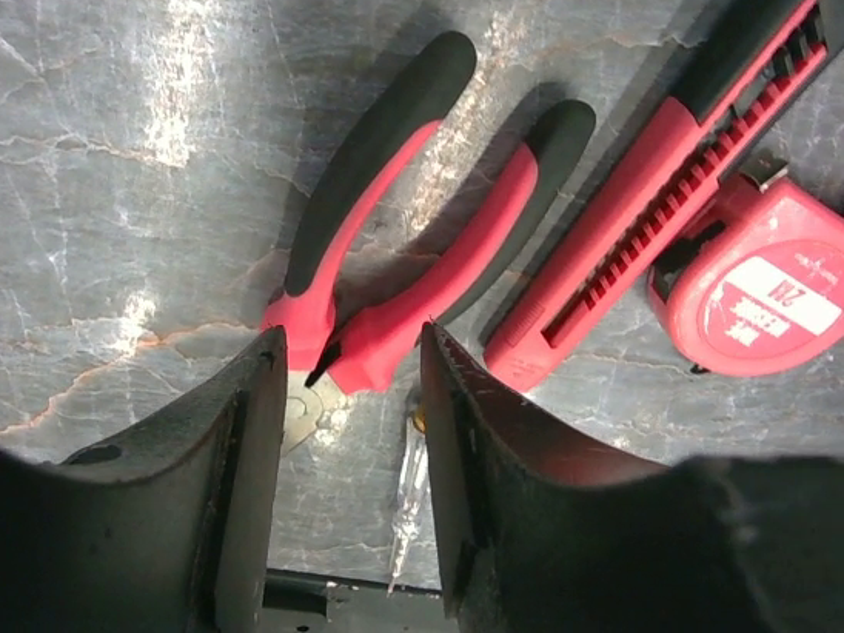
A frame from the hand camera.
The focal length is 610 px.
The axial distance from the jaws to the round tape measure at <766, 294> is 2 cm.
The pliers at <473, 241> is located 5 cm from the end effector's fingertips.
The straight-line distance between the gripper tips and the cutter at <661, 202> is 10 cm.
